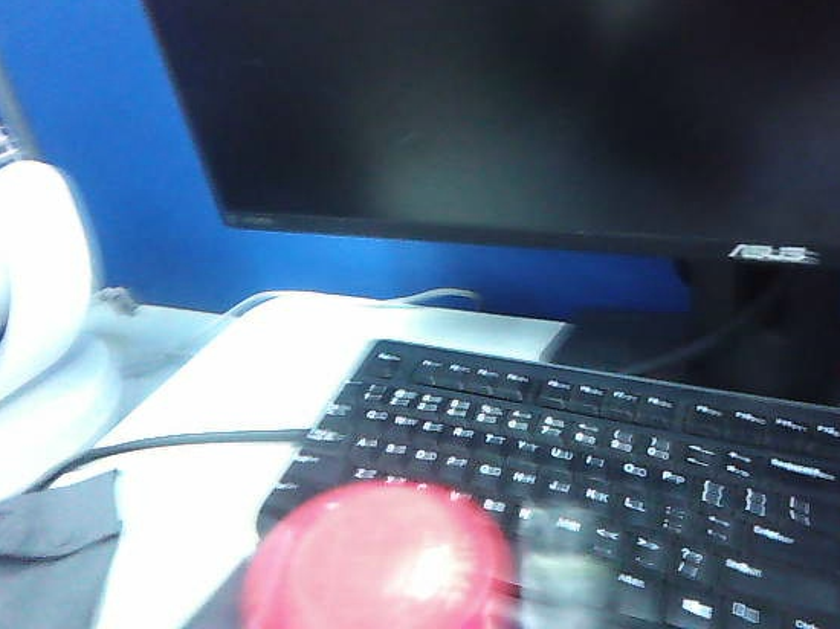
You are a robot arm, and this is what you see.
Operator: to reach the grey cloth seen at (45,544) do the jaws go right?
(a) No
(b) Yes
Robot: a
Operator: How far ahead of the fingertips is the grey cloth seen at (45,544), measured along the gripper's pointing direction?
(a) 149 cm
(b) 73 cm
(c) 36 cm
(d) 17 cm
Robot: d
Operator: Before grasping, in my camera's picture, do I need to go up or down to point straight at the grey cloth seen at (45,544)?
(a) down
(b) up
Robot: a
